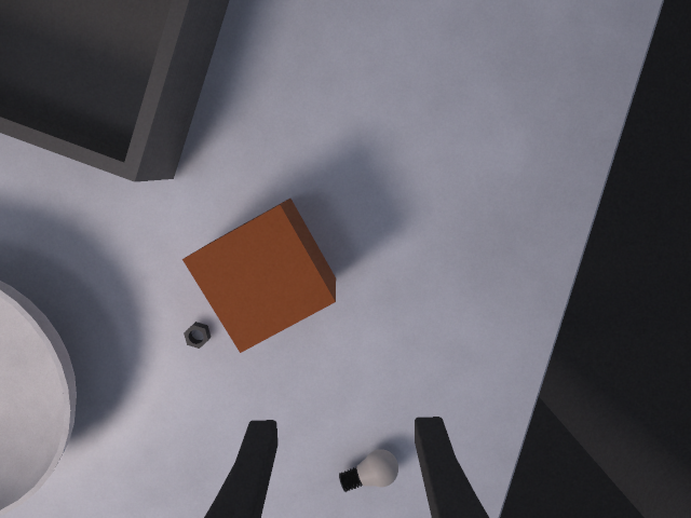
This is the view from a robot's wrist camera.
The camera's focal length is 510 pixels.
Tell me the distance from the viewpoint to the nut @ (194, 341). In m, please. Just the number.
0.300

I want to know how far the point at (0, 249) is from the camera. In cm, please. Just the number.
29.3

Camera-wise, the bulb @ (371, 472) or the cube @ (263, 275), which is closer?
cube

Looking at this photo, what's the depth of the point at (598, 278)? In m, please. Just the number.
1.113

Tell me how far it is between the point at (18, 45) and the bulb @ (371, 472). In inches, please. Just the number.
12.0

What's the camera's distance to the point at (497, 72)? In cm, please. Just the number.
27.9

